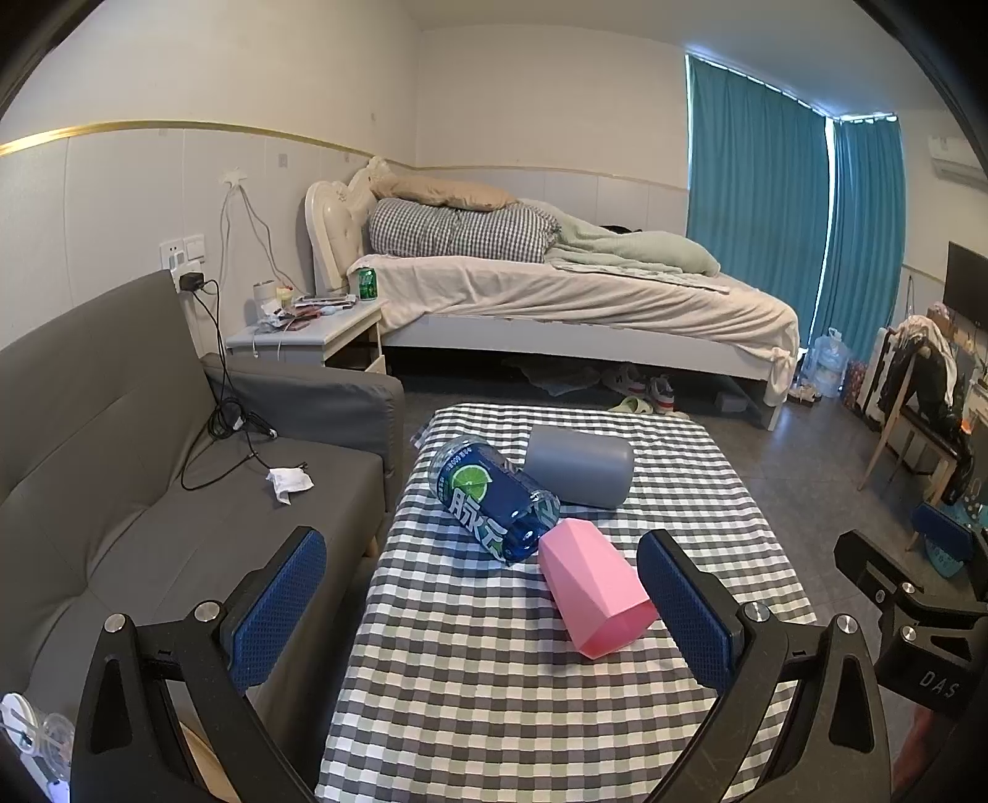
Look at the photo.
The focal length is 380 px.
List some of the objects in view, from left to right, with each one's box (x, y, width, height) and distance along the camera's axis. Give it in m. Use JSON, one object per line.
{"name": "white nightstand", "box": [225, 299, 161, 74], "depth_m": 0.966}
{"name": "white crumpled tissue", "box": [267, 468, 47, 36], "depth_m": 0.631}
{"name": "bed", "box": [305, 157, 494, 274], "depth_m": 1.246}
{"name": "green can", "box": [358, 267, 20, 33], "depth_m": 1.254}
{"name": "checkered pillow", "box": [368, 198, 191, 65], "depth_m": 1.416}
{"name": "blue beverage bottle", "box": [429, 435, 131, 129], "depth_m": 0.278}
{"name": "gray cylinder", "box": [524, 424, 110, 85], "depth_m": 0.335}
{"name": "pink plastic cup", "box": [538, 518, 119, 141], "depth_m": 0.205}

